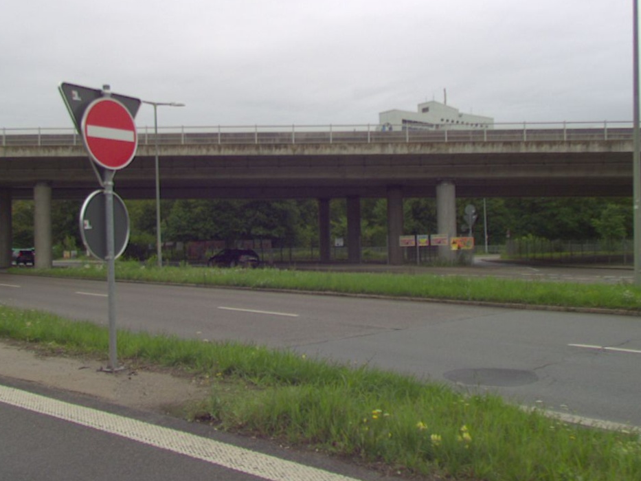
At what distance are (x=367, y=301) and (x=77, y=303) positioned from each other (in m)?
8.80

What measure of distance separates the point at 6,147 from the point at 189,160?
12036 millimetres

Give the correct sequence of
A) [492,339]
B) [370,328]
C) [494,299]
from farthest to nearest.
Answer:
1. [494,299]
2. [370,328]
3. [492,339]

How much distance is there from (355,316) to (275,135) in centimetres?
2986

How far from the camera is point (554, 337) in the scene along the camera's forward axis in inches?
432

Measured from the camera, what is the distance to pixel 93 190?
53.4m

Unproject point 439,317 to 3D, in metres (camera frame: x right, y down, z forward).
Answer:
(2.29, 1.47, 13.83)

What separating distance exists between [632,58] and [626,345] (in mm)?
8321

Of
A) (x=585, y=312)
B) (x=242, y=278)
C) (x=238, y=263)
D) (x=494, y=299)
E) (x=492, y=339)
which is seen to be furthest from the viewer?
(x=238, y=263)

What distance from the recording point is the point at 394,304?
666 inches

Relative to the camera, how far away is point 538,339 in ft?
36.1

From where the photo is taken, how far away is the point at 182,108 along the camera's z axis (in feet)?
110

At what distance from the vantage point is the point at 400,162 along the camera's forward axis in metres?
45.3

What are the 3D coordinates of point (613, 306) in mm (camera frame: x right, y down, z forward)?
(5595, 1232, 13963)

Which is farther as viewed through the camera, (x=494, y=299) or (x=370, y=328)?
(x=494, y=299)

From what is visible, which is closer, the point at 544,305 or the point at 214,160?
the point at 544,305

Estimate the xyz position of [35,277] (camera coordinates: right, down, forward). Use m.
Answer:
(-15.95, 2.03, 36.93)

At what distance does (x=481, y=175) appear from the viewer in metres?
45.7

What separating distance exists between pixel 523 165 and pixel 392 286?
28.4 meters

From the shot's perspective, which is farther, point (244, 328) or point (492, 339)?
point (244, 328)

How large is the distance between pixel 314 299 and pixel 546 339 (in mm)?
8862

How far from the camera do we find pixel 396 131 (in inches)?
1658

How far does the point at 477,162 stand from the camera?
45.3m
